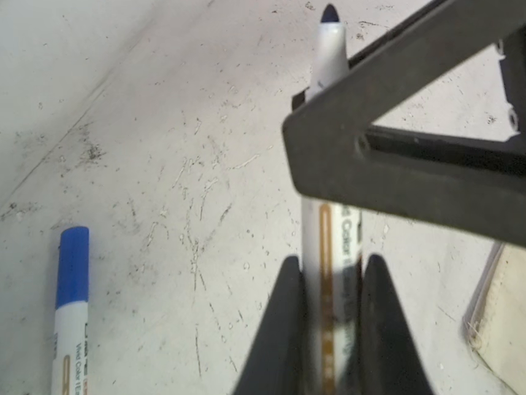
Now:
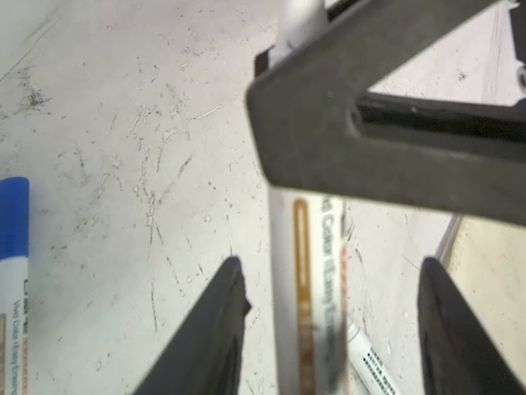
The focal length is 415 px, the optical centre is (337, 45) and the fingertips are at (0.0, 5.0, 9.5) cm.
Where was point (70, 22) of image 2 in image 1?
[124, 80]
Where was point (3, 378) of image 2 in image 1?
out of view
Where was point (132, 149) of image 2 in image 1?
[178, 199]
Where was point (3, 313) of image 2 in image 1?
[68, 355]
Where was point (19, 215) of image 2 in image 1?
[81, 262]
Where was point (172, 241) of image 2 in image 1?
[214, 287]
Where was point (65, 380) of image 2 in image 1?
out of view
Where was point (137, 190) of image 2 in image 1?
[182, 238]
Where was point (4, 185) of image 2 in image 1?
[68, 234]
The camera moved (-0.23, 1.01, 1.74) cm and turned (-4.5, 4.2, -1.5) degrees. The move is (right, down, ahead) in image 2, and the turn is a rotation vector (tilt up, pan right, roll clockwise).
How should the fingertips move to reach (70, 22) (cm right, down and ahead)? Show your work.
In image 1: (124, 80)
Lens distortion: small, but non-square pixels can throw off triangulation
Depth ≈ 25.8 cm
Right of the camera = (x − centre x) × depth / focal length = (70 − 337) × 25.8 / 415 = -16.6 cm
Down from the camera = (y − centre y) × depth / focal length = (22 − 45) × 25.8 / 415 = -1.4 cm
Offset = (right, down, depth) − fingertips = (-16.6, -1.4, 25.8) − (0.0, 5.0, 9.5) = (-16.6, -6.4, 16.3) cm
Between the fingers? no
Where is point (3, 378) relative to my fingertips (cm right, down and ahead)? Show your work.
In image 1: out of view, so can't triangulate
Depth ≈ 16.1 cm
Right of the camera ≈ -13.0 cm
Down from the camera ≈ 12.1 cm
Offset = (right, down, depth) − fingertips = (-13.0, 12.1, 16.1) − (0.0, 5.0, 9.5) = (-13.0, 7.1, 6.6) cm
Between the fingers? no
